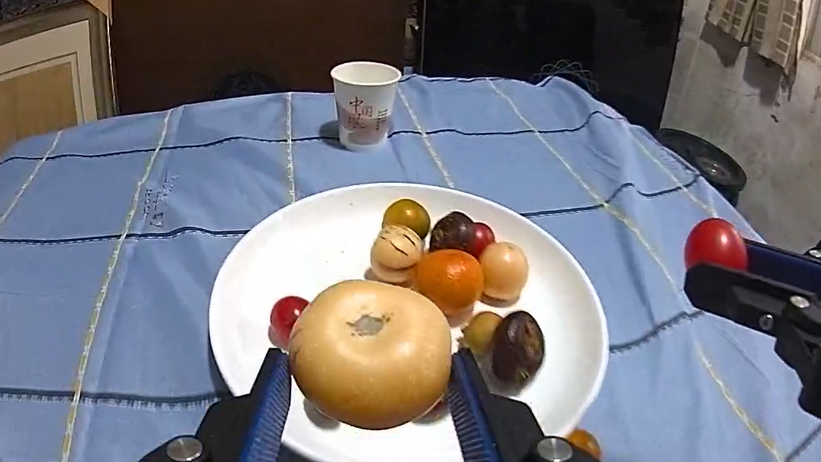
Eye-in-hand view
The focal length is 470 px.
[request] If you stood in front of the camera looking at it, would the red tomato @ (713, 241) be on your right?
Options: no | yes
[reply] no
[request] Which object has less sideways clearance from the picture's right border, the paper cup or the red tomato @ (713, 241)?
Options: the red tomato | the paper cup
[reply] the red tomato
